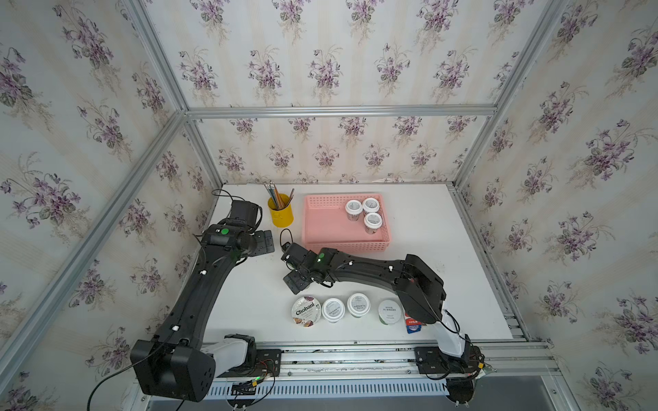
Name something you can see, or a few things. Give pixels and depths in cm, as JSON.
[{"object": "green rimmed yogurt cup", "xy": [389, 312], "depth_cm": 78.9}, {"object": "Chobani yogurt cup", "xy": [306, 311], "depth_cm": 79.9}, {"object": "yellow metal pencil cup", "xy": [282, 217], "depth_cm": 101.3}, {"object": "pink plastic basket", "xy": [326, 223], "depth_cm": 109.4}]
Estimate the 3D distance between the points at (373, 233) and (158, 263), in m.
0.777
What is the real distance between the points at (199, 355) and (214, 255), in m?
0.168
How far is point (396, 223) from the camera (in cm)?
109.0
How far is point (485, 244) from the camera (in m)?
1.074
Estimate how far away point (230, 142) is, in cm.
109.1
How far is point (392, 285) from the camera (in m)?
0.513
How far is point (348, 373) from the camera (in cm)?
73.9
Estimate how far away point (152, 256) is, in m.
0.815
